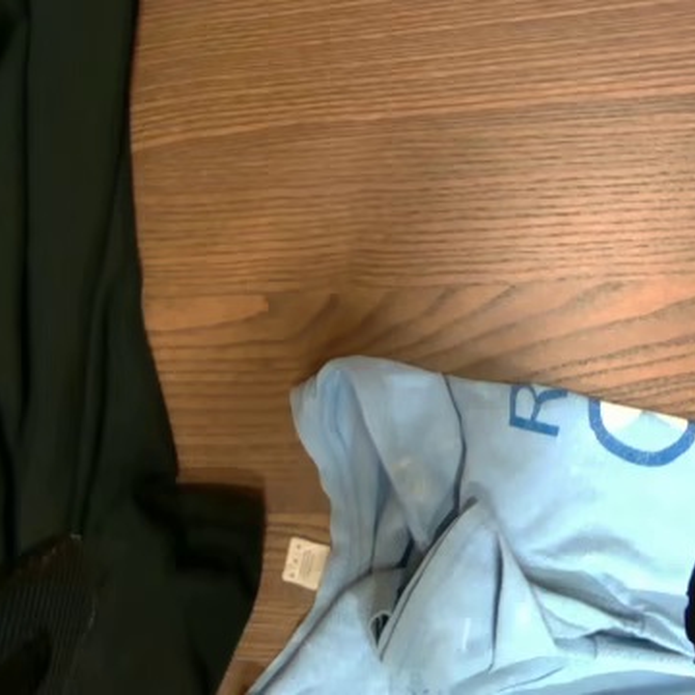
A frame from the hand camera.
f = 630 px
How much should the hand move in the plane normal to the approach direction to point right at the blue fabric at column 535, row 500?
You'd move 8 cm right and 15 cm down.
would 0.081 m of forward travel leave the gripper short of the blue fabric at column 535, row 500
yes
